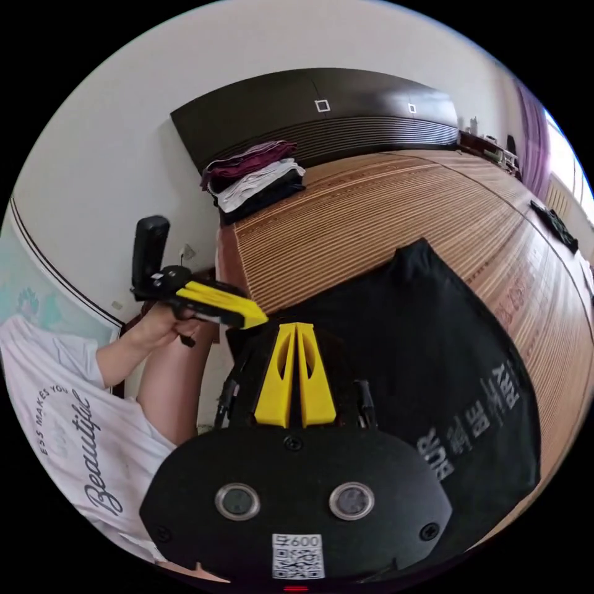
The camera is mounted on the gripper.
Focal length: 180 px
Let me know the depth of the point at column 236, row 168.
Roughly 19.9 inches
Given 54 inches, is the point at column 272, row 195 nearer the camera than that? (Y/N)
Y
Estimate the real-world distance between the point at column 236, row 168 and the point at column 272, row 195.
Roughly 6.9 inches
